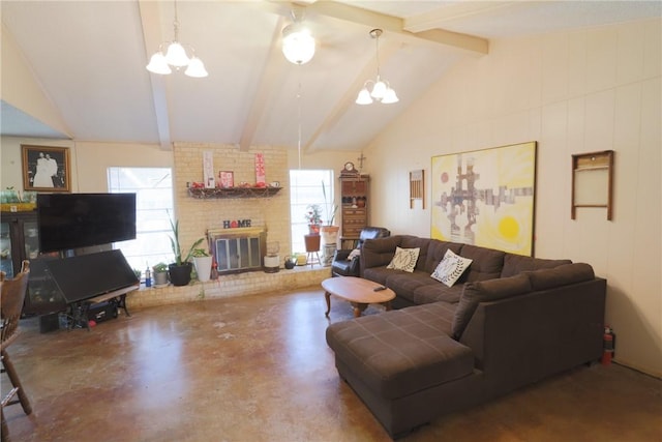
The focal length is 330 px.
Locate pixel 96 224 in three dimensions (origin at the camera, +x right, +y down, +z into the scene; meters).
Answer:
(-2.94, 0.04, 4.09)

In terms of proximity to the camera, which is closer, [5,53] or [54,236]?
[5,53]

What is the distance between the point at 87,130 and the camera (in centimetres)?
448

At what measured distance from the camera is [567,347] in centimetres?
253

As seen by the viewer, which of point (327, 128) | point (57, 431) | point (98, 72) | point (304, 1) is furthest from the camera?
point (327, 128)

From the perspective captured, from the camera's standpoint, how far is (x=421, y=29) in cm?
304

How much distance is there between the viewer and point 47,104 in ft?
12.4

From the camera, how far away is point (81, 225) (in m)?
3.92

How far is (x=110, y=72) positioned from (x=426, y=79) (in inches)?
151

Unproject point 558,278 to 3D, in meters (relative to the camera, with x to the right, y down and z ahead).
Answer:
(1.73, 0.44, 2.48)

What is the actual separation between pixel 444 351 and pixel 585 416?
1079 millimetres

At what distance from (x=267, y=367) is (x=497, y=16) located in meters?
3.57

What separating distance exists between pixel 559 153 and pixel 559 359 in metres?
1.90

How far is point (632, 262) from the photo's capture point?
2.67 meters

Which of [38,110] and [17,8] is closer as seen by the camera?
[17,8]

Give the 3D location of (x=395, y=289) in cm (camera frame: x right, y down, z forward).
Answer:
(78, 83, 395)

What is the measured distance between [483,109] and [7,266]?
232 inches

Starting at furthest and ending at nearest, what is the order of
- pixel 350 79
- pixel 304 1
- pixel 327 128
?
pixel 327 128 > pixel 350 79 > pixel 304 1

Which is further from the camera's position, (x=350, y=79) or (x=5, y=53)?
(x=350, y=79)

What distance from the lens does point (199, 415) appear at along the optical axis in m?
2.25

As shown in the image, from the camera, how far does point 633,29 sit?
2584 mm

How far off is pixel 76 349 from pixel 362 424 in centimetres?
301

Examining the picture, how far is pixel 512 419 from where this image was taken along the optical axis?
2.15m
